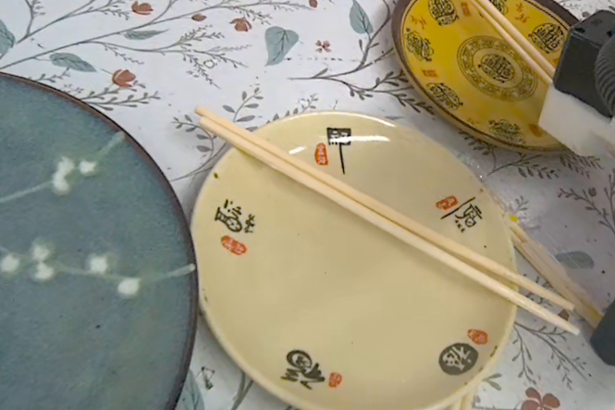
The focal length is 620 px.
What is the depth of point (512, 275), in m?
0.29
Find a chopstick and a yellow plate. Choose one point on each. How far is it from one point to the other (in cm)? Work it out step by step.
Chopstick: at (400, 227), depth ~ 28.8 cm
Yellow plate: at (363, 335), depth ~ 26.7 cm
Gap across the image ~ 4.5 cm
Depth gap = 28.8 - 26.7 = 2.1 cm
Total distance = sqrt(gap across the image**2 + depth gap**2) = sqrt(4.5**2 + 2.1**2) = 5.0 cm
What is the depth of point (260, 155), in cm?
28.9
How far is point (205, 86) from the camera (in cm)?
33.0
